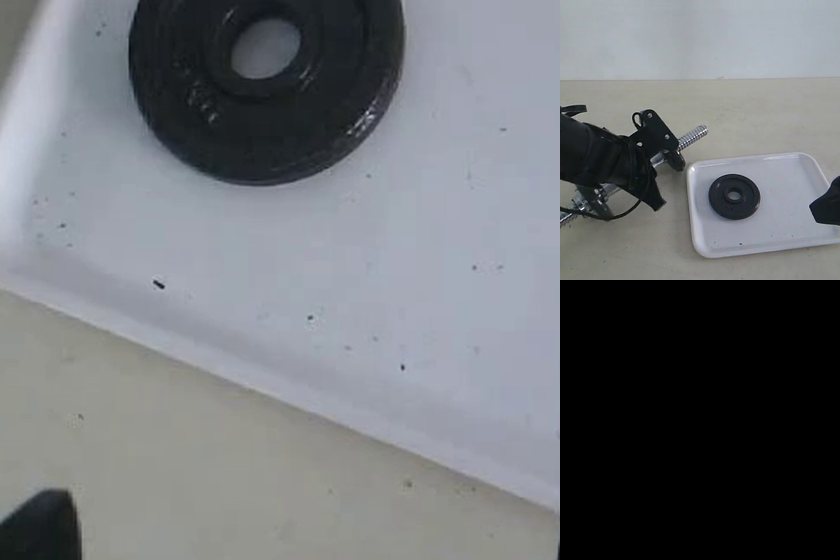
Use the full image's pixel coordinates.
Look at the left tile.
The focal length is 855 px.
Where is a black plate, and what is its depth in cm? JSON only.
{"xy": [266, 54], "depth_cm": 29.3}
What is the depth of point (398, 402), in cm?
26.9
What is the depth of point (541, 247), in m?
0.269
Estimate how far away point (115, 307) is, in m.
0.291
